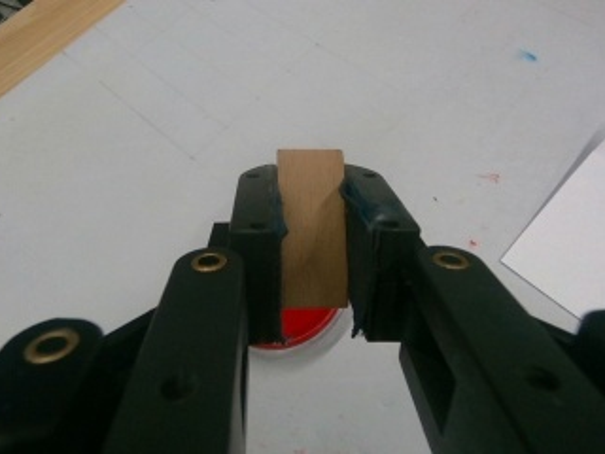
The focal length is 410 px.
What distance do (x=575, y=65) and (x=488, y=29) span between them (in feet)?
0.193

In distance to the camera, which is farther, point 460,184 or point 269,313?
point 460,184

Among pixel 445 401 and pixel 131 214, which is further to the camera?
pixel 131 214

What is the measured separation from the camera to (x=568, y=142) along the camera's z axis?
0.245 meters

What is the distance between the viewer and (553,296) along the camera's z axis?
21.2 centimetres

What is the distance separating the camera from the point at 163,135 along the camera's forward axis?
0.873ft

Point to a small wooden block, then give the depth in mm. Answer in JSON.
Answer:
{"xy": [312, 222], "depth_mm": 99}

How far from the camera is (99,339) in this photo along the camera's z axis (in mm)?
61

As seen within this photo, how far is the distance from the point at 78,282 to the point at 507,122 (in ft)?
0.892

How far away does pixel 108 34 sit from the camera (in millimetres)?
305

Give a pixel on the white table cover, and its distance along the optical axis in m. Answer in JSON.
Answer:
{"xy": [120, 190], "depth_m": 0.252}

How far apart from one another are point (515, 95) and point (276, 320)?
0.803 ft

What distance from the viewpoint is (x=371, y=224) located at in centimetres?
8.4

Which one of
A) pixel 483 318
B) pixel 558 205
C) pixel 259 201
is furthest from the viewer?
pixel 558 205

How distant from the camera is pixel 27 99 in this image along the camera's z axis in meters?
0.286

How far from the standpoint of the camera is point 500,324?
0.064m

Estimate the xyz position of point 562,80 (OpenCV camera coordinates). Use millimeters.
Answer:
(163, -92, 262)

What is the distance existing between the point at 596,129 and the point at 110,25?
1.119 feet

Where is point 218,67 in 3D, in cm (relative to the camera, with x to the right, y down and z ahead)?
(-5.9, -11.2, 28.5)
